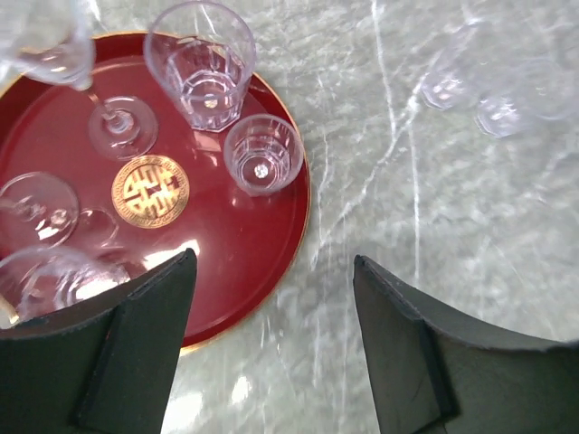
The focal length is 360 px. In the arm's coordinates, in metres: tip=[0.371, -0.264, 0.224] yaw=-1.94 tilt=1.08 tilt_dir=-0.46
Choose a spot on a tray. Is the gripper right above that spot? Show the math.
Tray: at (244, 243)
Where the gripper would land: (249, 276)
Offset right in the picture ≈ -0.006 m
Offset up in the picture ≈ 0.032 m
Picture right, in the arm's axes = (cos(yaw), sin(yaw)) = (cos(-1.94), sin(-1.94)) = (-0.361, -0.933)
Picture up, in the arm's axes = (-sin(yaw), cos(yaw)) = (0.933, -0.361)
Move = offset right × picture right + offset up × picture up = -0.006 × (-0.361, -0.933) + 0.032 × (0.933, -0.361) = (0.032, -0.006) m
Goal = tip + move = (0.371, -0.264) + (0.032, -0.006) = (0.403, -0.270) m
Distance to move = √(0.032² + (-0.006)²) = 0.033 m
Lined up (within 0.02 m)? 0.033 ≥ 0.02, so no
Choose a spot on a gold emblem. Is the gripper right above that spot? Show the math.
Gold emblem: at (149, 190)
Where the gripper would land: (249, 276)
Offset right in the picture ≈ -0.098 m
Offset up in the picture ≈ 0.080 m
Picture right, in the arm's axes = (cos(yaw), sin(yaw)) = (cos(-1.94), sin(-1.94)) = (-0.361, -0.933)
Picture up, in the arm's axes = (-sin(yaw), cos(yaw)) = (0.933, -0.361)
Move = offset right × picture right + offset up × picture up = -0.098 × (-0.361, -0.933) + 0.080 × (0.933, -0.361) = (0.110, 0.063) m
Goal = tip + move = (0.371, -0.264) + (0.110, 0.063) = (0.481, -0.201) m
Distance to move = √(0.110² + 0.063²) = 0.127 m
Lined up (within 0.02 m)? 0.127 ≥ 0.02, so no
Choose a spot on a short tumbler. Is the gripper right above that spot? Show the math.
Short tumbler: at (263, 154)
Where the gripper would land: (249, 276)
Offset right in the picture ≈ 0.009 m
Offset up in the picture ≈ 0.120 m
Picture right, in the arm's axes = (cos(yaw), sin(yaw)) = (cos(-1.94), sin(-1.94)) = (-0.361, -0.933)
Picture up, in the arm's axes = (-sin(yaw), cos(yaw)) = (0.933, -0.361)
Move = offset right × picture right + offset up × picture up = 0.009 × (-0.361, -0.933) + 0.120 × (0.933, -0.361) = (0.109, -0.052) m
Goal = tip + move = (0.371, -0.264) + (0.109, -0.052) = (0.480, -0.316) m
Distance to move = √(0.109² + (-0.052)²) = 0.121 m
Lined up (within 0.02 m)? 0.121 ≥ 0.02, so no
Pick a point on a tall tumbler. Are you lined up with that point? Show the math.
Tall tumbler: at (207, 68)
Where the gripper would land: (249, 276)
Offset right in the picture ≈ -0.050 m
Offset up in the picture ≈ 0.205 m
Picture right, in the arm's axes = (cos(yaw), sin(yaw)) = (cos(-1.94), sin(-1.94)) = (-0.361, -0.933)
Picture up, in the arm's axes = (-sin(yaw), cos(yaw)) = (0.933, -0.361)
Move = offset right × picture right + offset up × picture up = -0.050 × (-0.361, -0.933) + 0.205 × (0.933, -0.361) = (0.209, -0.027) m
Goal = tip + move = (0.371, -0.264) + (0.209, -0.027) = (0.580, -0.291) m
Distance to move = √(0.209² + (-0.027)²) = 0.211 m
Lined up (within 0.02 m)? 0.211 ≥ 0.02, so no
